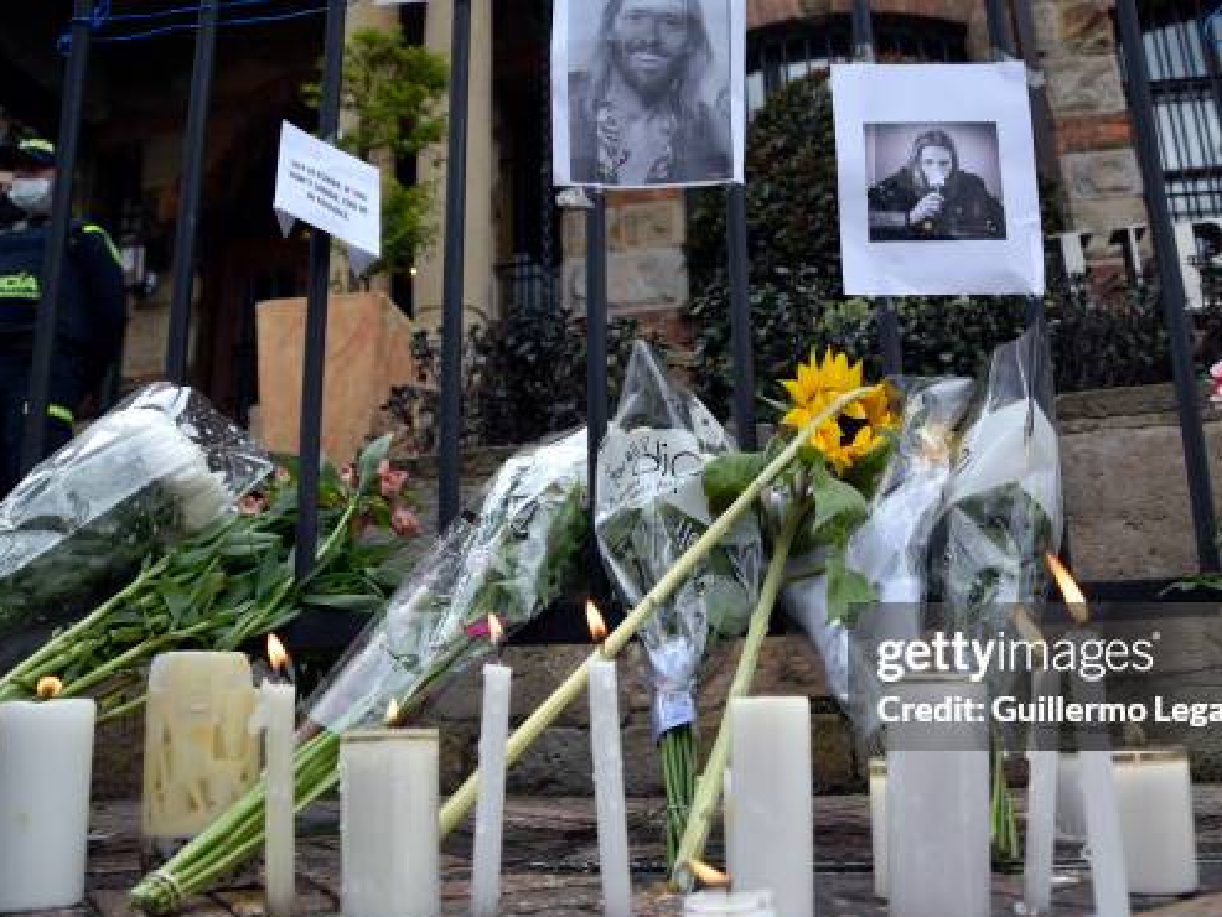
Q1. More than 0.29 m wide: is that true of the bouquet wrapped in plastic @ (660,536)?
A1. No

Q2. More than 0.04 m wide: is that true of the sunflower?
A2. Yes

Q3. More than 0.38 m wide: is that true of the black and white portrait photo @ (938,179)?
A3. No

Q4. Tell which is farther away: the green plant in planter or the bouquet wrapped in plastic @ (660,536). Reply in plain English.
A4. Comparing the bouquet wrapped in plastic @ (660,536) and the green plant in planter, the more distant object is the green plant in planter.

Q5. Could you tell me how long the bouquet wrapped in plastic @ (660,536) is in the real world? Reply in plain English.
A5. The maximum extent of the bouquet wrapped in plastic @ (660,536) is roughly 0.5 m.

